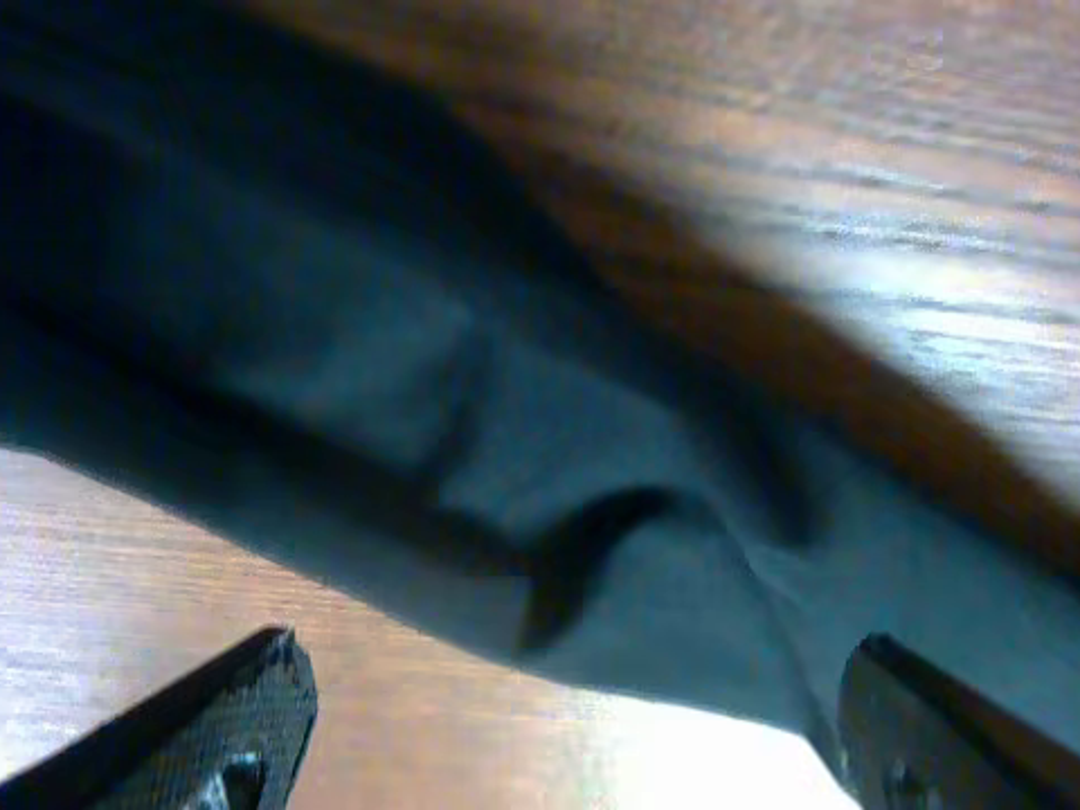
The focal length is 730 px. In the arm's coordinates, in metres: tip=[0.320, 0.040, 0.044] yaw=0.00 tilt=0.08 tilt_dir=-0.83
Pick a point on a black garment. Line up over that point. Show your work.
Black garment: pixel (230, 293)
Spot straight below the gripper: (563, 467)
Error right in the picture ~ -0.056 m
Error up in the picture ~ 0.035 m
Picture right, in the arm's axes = (cos(yaw), sin(yaw)) = (cos(0.00), sin(0.00)) = (1.000, 0.000)
Picture up, in the arm's axes = (-sin(yaw), cos(yaw)) = (0.000, 1.000)
Move = error right * picture right + error up * picture up = -0.056 * (1.000, 0.000) + 0.035 * (0.000, 1.000) = (-0.056, 0.035) m
New position = tip + move = (0.320, 0.040) + (-0.056, 0.035) = (0.264, 0.075) m
Distance to move = sqrt((-0.056)**2 + 0.035**2) = 0.066 m
Lined up already (within 0.02 m)? 0.066 >= 0.02, so no
